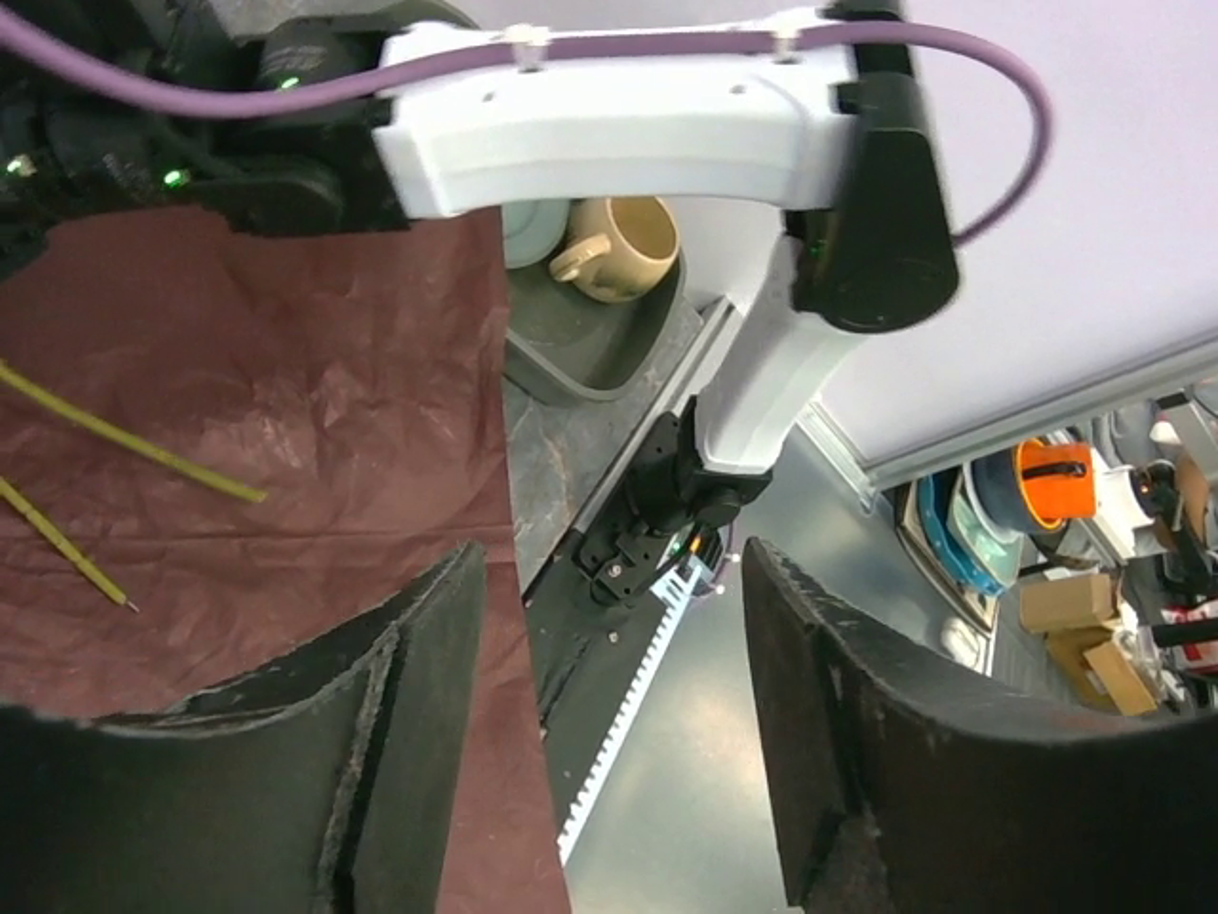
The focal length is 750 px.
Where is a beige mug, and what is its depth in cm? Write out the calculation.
Position in the image: (623, 238)
Edges: (569, 224), (670, 267)
Size in the image = √((670 − 569)² + (267 − 224)²) = 110 px
Physical size ≈ 9.8 cm
Depth = focal length × physical size ÷ size in the image = 750 × 9.8 ÷ 110 = 66.8 cm
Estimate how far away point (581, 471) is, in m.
0.64
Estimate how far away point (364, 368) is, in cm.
51.0
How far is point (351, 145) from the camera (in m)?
0.28
